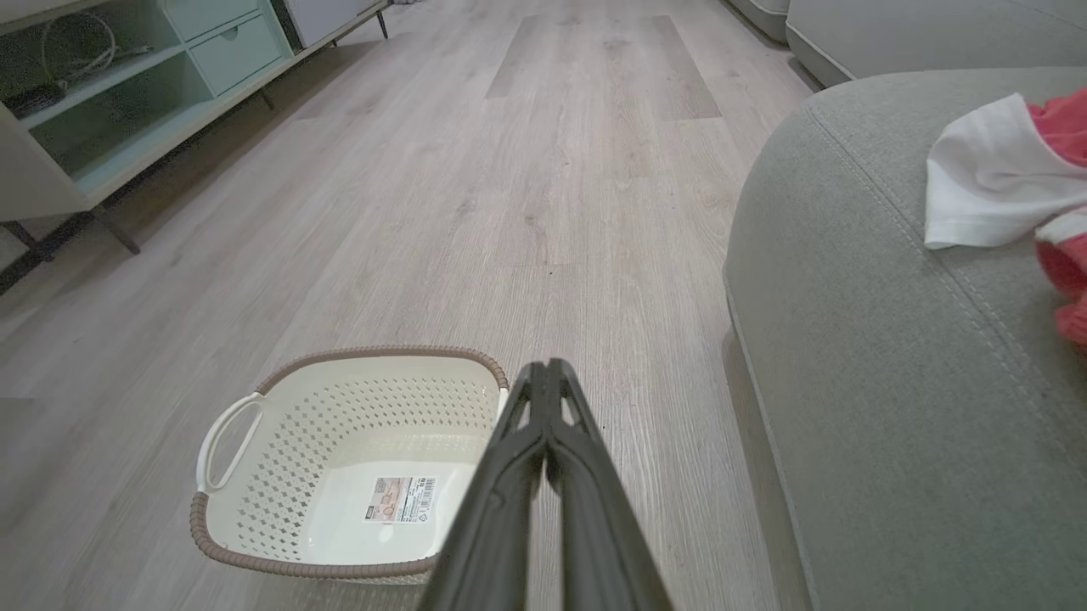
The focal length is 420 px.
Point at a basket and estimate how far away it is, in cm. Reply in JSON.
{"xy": [329, 506], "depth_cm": 53.0}
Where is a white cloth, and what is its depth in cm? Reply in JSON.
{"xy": [1005, 183], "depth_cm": 21.8}
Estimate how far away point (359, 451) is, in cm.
57.6
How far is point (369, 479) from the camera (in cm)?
54.8
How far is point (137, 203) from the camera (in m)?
1.30
